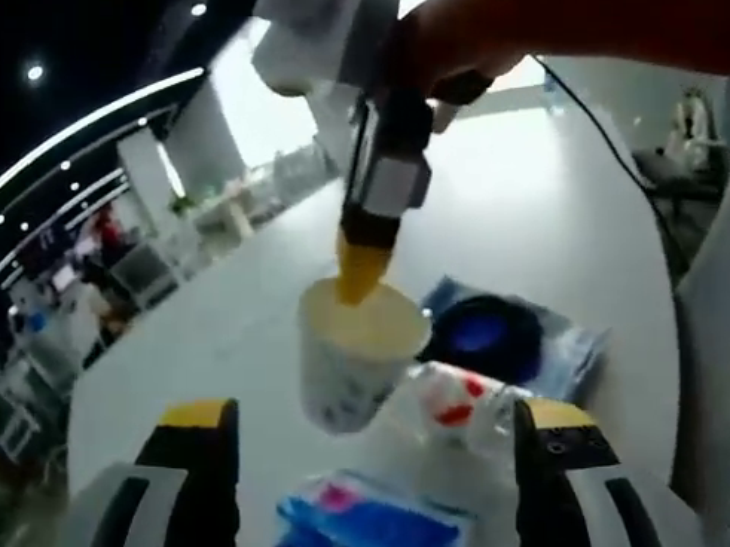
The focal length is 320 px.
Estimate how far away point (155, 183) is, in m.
4.435
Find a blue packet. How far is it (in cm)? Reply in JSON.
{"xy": [359, 537], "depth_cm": 17.0}
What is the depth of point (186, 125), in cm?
448.1
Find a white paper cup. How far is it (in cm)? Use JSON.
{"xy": [359, 348], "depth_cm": 15.2}
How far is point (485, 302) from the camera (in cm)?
33.6
